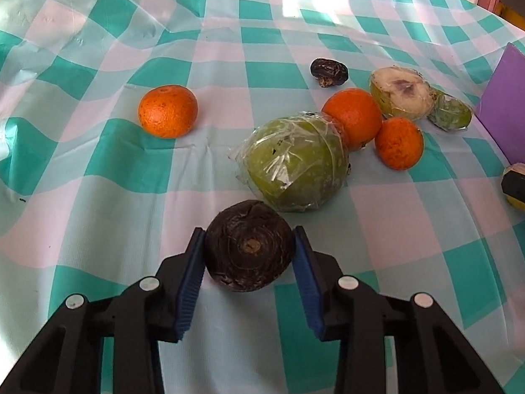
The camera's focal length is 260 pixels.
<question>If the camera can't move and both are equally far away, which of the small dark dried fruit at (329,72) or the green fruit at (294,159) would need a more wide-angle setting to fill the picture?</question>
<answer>the green fruit</answer>
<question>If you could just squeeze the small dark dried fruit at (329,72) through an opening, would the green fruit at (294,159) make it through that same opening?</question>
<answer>no</answer>
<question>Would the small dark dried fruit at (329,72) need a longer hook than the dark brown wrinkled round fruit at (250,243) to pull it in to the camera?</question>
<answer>yes</answer>
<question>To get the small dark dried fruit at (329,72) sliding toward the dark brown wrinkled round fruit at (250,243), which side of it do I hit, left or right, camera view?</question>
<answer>right</answer>
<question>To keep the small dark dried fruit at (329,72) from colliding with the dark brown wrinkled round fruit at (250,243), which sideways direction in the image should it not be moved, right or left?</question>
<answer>left</answer>
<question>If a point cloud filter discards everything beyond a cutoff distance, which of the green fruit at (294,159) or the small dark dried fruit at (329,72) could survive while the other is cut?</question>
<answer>the green fruit</answer>
